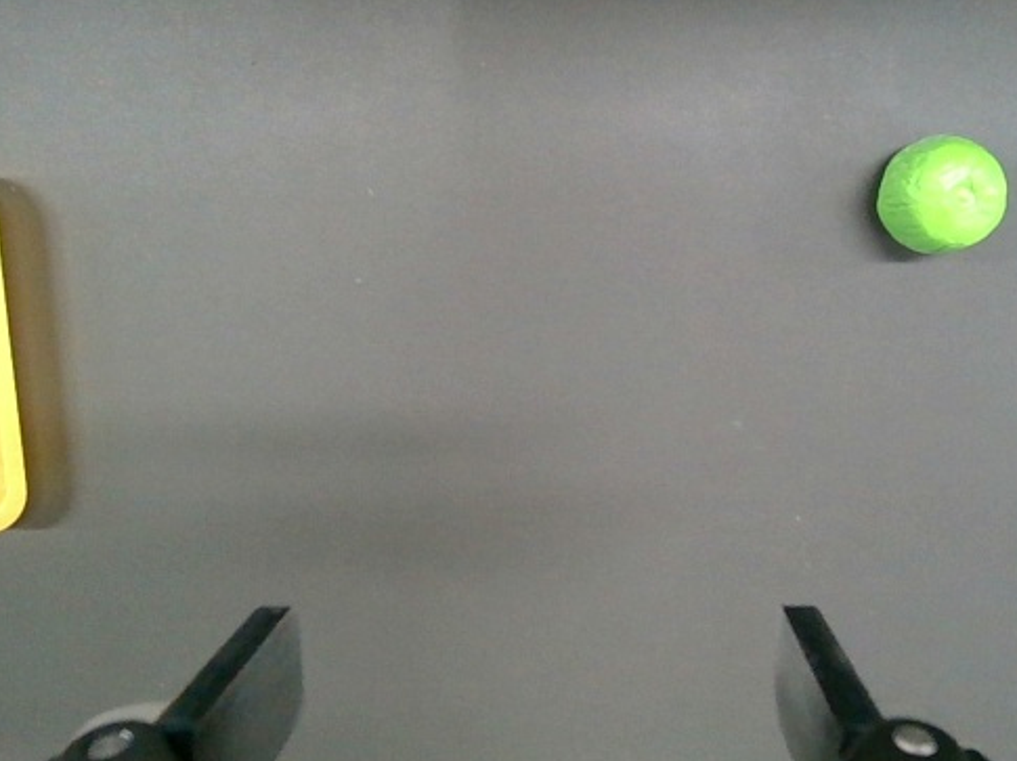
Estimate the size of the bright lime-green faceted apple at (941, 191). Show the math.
Physical size ≈ 7.1 cm
Opposite edges: (941, 137), (941, 252)
Size in pixels = 252 - 137 = 115 px
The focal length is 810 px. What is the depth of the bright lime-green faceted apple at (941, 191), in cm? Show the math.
Depth = focal length * physical size / size in pixels = 810 * 7.1 / 115 = 50.0 cm
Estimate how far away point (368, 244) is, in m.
0.573
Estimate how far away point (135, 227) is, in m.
0.575
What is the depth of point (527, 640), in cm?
62.5
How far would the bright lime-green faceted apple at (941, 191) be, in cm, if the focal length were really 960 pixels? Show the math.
Depth = focal length * physical size / size in pixels = 960 * 7.1 / 115 = 59.3 cm
